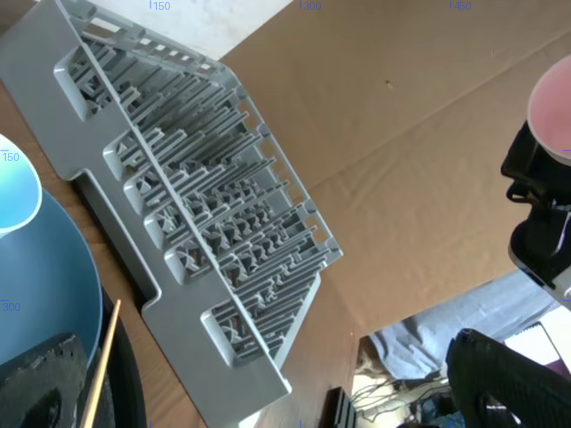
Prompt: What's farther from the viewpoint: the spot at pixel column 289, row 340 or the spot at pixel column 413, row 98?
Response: The spot at pixel column 413, row 98, it's more distant.

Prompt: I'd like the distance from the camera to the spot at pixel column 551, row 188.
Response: It's about 37.4 cm away.

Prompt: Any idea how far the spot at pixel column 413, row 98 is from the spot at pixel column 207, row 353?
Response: About 74.8 cm apart.

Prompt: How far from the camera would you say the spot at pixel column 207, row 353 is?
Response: Its depth is about 38.0 cm.

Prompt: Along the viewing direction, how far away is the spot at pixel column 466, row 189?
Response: Around 90.8 cm.

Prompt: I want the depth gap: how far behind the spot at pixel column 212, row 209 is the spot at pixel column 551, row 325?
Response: Looks like 196.8 cm.

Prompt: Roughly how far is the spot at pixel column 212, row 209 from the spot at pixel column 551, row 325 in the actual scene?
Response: I'd say 279.5 cm.

